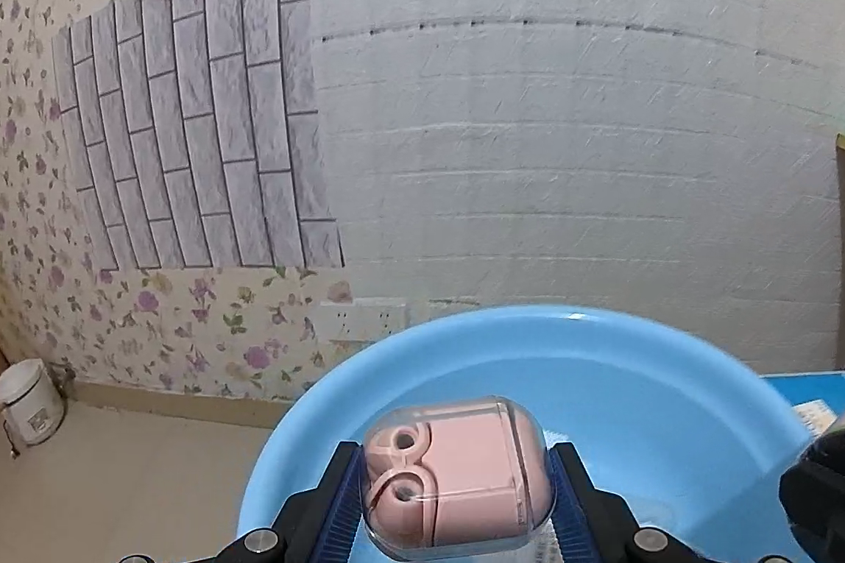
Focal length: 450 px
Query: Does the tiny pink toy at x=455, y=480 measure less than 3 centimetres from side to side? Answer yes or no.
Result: No.
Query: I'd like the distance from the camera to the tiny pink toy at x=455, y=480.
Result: 99 millimetres.
